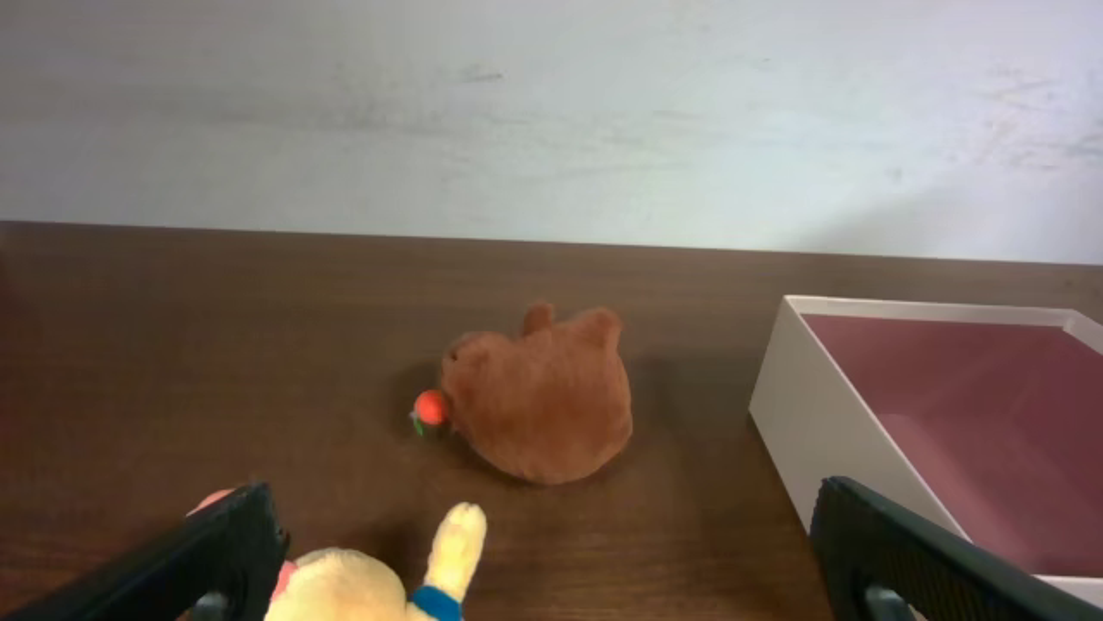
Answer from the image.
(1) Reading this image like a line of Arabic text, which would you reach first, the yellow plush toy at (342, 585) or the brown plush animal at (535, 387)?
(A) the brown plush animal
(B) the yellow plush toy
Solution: A
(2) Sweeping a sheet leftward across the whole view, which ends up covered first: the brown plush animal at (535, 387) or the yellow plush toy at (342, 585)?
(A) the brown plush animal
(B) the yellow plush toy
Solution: A
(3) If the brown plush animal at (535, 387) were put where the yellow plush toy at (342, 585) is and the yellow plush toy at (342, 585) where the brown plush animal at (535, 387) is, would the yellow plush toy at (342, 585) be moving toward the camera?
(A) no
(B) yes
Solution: A
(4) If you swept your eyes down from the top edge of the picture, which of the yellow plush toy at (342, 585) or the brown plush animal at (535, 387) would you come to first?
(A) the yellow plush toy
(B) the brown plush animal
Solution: B
